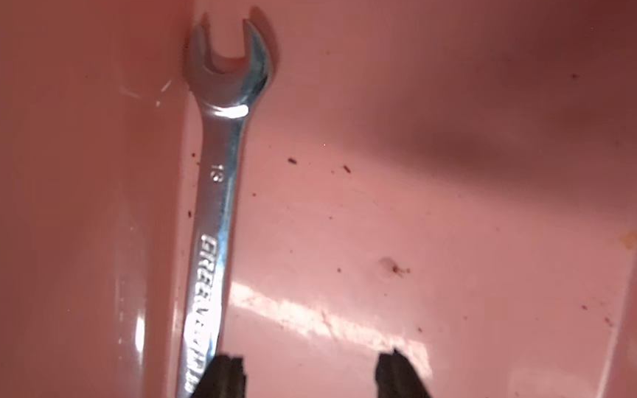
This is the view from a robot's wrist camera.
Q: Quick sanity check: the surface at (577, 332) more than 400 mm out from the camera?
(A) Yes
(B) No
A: B
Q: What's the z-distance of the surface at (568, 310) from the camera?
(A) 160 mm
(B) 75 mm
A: A
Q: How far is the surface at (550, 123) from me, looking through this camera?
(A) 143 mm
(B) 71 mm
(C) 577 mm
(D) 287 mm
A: A
